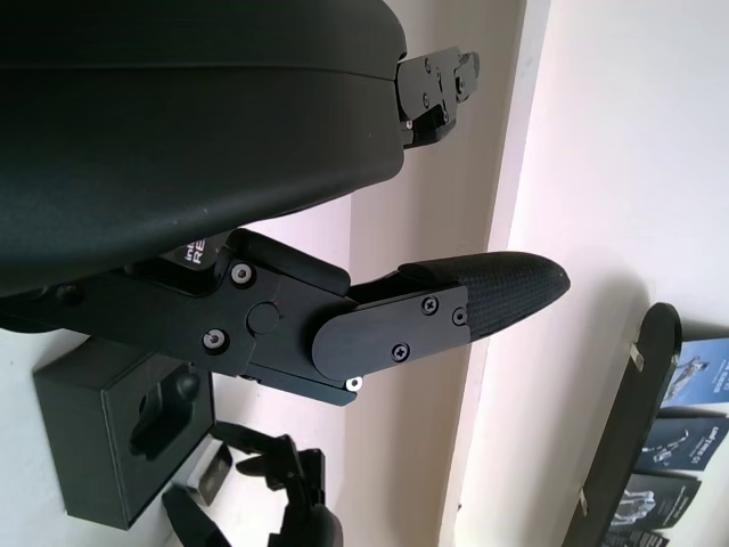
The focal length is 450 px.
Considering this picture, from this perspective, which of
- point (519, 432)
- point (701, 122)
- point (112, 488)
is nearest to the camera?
point (112, 488)

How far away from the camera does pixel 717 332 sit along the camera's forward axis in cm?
57.9

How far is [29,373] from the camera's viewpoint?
0.180 metres

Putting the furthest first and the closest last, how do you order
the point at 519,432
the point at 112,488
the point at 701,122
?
the point at 519,432
the point at 701,122
the point at 112,488

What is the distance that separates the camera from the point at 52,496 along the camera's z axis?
0.644 feet

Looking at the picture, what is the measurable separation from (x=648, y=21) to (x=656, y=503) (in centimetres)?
63.5

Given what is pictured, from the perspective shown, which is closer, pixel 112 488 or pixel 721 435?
pixel 112 488

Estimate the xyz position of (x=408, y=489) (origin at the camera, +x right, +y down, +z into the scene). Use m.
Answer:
(0.083, 0.389, 0.790)

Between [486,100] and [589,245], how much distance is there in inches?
8.81

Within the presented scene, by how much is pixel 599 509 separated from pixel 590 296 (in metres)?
0.333

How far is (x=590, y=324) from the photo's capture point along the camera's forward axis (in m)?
0.604

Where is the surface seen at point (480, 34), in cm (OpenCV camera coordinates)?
(13.1, -26.0, 49.0)

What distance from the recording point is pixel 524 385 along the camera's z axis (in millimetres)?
656

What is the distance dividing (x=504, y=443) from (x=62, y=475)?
649 mm

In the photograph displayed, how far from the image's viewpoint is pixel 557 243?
568 mm

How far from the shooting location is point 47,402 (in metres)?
0.183

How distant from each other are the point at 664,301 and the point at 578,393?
177 millimetres

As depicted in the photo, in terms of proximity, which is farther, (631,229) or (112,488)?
(631,229)

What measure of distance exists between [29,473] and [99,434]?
1.32 inches

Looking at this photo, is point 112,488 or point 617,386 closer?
point 112,488

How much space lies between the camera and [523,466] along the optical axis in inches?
28.23

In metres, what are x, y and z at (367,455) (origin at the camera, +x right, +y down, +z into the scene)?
(0.010, 0.330, 0.796)

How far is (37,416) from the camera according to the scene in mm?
184
